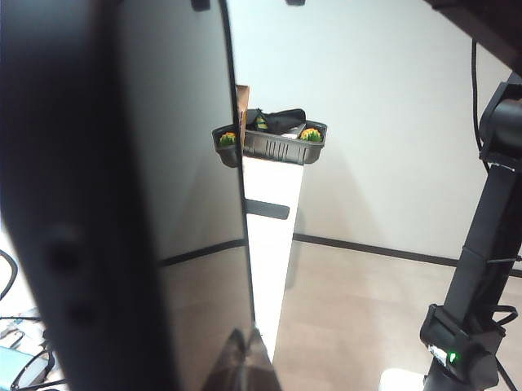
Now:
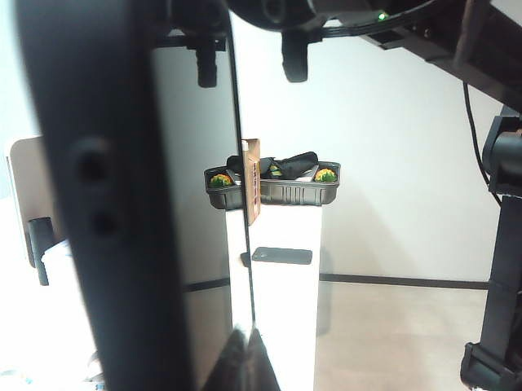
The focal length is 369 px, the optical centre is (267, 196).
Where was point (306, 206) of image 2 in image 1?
[288, 163]
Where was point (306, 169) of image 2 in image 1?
[292, 126]
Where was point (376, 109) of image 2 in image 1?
[371, 74]
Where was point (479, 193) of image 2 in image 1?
[455, 172]
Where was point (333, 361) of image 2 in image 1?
[294, 315]
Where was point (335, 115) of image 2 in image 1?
[329, 74]
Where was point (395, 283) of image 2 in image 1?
[361, 250]
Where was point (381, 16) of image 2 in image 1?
out of view
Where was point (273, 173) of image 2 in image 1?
[259, 125]
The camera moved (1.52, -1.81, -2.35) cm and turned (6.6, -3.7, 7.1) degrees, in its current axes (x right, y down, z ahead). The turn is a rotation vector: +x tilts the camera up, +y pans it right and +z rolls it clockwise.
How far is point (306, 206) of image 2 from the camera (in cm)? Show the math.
In image 1: (288, 163)
Lens distortion: small
Without the rotation = (288, 163) rotated by (-6.6, 3.7, -7.1) degrees = (310, 202)
Disparity in x = 310 − 306 = 4 px, too small to triangulate
Depth ≈ 156.5 cm
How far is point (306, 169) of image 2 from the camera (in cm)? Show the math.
In image 1: (292, 126)
Lens distortion: small
Without the rotation = (292, 126) rotated by (-6.6, 3.7, -7.1) degrees = (309, 165)
Disparity in y = 165 − 169 = -4 px, too small to triangulate
Depth ≈ 184.7 cm
